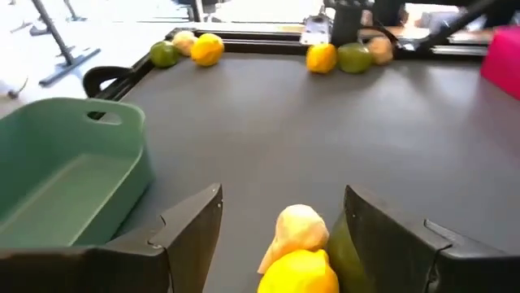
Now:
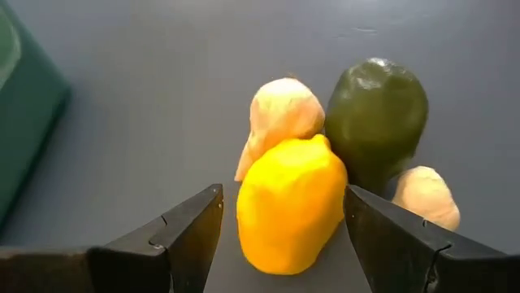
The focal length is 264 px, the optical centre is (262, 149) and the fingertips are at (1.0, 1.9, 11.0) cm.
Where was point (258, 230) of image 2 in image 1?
out of view
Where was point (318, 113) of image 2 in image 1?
[324, 234]
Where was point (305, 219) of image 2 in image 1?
out of view
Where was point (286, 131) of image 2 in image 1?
[299, 243]
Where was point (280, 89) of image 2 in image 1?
[299, 213]
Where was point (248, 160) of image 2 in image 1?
[269, 259]
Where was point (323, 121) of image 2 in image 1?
[327, 240]
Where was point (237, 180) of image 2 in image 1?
[260, 272]
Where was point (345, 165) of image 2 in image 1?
[337, 275]
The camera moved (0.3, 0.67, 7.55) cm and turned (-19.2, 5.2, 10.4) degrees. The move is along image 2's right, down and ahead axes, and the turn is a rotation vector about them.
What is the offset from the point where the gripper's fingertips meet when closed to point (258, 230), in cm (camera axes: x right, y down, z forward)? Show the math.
Match in image 1: out of view, so can't triangulate
Depth ≈ 11.2 cm
Right of the camera = (x - centre x) × depth / focal length = (258 - 262) × 11.2 / 264 = -0.2 cm
Down from the camera = (y - centre y) × depth / focal length = (230 - 149) × 11.2 / 264 = 3.4 cm
From the fingertips = (right, down, depth) - fingertips = (-0.2, 3.4, 11.2) - (1.0, 1.9, 11.0) = (-1.2, 1.5, 0.2) cm
Between the fingers? maybe
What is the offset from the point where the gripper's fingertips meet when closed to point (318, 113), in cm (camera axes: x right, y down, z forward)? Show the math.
Match in image 1: (324, 234)
Lens distortion: small
With the camera's turn undone = (324, 234) rotated by (19.2, -5.2, -10.4) degrees = (303, 133)
Parallax in y = 133 - 113 = 20 px
Pixels from centre = 133 - 149 = -16 px
Depth = (focal length × move down - pixels from centre × move ahead) / parallax = (264 × 0.67 - (-16) × 7.55) / 20 = (176.88 - (-120.8)) / 20 = 297.68 / 20 = 14.9 cm
Right of the camera = (x - centre x) × depth / focal length = (318 - 262) × 14.9 / 264 = 3.2 cm
Down from the camera = (y - centre y) × depth / focal length = (113 - 149) × 14.9 / 264 = -2.0 cm
From the fingertips = (right, down, depth) - fingertips = (3.2, -2.0, 14.9) - (1.0, 1.9, 11.0) = (2.2, -3.9, 3.9) cm
Between the fingers? no
